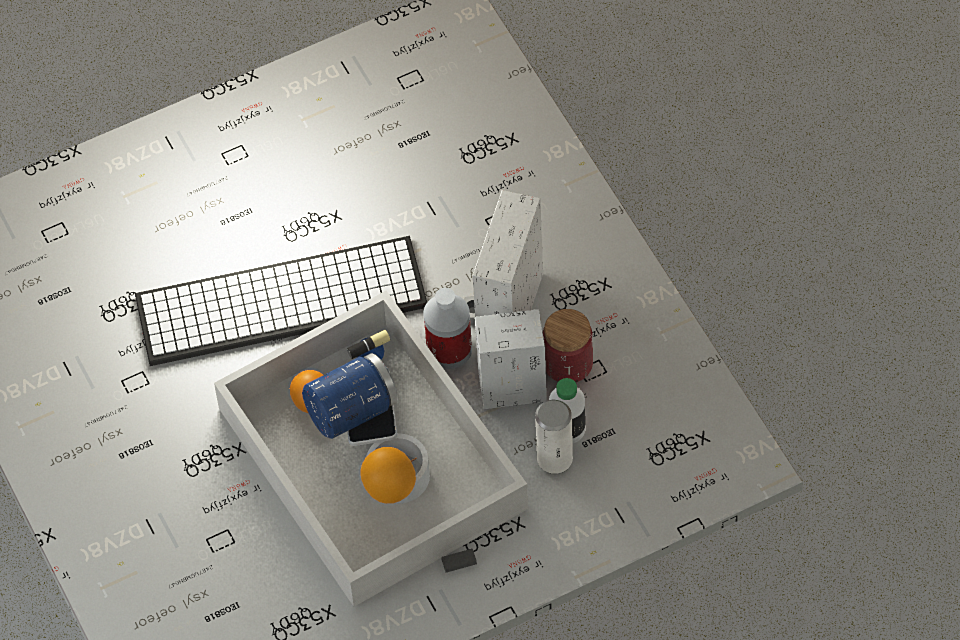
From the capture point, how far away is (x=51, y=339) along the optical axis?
17.167 feet

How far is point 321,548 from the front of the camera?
497.2 cm

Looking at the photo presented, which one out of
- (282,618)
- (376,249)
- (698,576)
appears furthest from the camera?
(698,576)

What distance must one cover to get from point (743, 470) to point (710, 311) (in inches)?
37.96

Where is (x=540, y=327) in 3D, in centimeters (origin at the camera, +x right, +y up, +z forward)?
(8.9, -1.1, 502.3)

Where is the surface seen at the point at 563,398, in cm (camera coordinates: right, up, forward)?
(12.2, -11.5, 501.3)

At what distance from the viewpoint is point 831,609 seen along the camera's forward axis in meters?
5.68

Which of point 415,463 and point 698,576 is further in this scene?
point 698,576

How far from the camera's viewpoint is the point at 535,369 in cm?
505.9

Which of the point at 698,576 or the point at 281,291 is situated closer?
the point at 281,291

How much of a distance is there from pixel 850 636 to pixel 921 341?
0.59 metres

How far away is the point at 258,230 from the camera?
17.475ft

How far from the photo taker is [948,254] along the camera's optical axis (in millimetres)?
6047

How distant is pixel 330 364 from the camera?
5.19 m

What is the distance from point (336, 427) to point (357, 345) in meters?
0.17

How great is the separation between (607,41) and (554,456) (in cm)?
148.7

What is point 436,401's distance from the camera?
5.15m

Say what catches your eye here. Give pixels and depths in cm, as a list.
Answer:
- battery (368, 344): 513.4 cm
